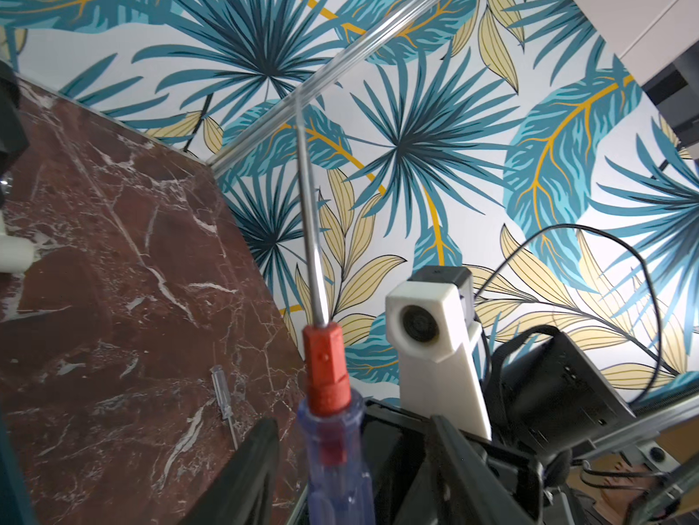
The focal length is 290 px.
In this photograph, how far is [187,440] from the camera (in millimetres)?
372

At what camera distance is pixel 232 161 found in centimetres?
82.9

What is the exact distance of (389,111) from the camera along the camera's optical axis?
747 mm

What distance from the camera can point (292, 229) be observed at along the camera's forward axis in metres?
0.809

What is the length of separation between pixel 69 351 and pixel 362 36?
0.821 metres

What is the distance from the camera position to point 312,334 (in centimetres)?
7.9

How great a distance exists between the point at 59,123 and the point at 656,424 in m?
1.184

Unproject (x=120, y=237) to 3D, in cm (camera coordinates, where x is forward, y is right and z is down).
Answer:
(43.6, -33.7, -3.5)

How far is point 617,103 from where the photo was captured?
24.43 inches

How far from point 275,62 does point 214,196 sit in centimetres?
32.9

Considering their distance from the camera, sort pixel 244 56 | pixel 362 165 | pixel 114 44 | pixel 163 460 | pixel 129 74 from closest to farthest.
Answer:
1. pixel 163 460
2. pixel 114 44
3. pixel 129 74
4. pixel 244 56
5. pixel 362 165

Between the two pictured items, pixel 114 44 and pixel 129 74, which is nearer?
pixel 114 44

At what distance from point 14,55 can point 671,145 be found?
45.64 inches

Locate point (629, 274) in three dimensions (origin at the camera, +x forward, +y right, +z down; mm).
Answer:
(622, 601, 24)

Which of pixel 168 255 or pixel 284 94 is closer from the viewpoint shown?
pixel 168 255

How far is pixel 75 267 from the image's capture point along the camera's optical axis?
35.8 centimetres

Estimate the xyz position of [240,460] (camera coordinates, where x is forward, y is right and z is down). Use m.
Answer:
(0.074, -0.027, 0.046)

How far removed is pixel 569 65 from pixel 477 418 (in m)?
0.810

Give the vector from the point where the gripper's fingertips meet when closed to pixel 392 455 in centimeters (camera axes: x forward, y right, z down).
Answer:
(4.3, 1.9, 3.5)

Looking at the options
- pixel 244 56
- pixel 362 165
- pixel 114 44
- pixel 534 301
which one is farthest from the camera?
pixel 362 165

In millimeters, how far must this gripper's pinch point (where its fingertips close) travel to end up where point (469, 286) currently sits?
89

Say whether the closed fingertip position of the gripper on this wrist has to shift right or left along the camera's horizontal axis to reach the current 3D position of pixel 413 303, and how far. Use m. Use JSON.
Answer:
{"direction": "right", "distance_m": 0.029}

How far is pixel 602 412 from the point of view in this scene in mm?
168

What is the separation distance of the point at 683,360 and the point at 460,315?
31.93 inches

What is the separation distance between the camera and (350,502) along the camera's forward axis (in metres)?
0.085

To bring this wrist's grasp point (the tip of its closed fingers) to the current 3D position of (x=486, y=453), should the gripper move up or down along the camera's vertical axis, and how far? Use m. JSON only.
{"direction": "down", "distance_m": 0.038}

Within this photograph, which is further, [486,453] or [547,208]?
[547,208]
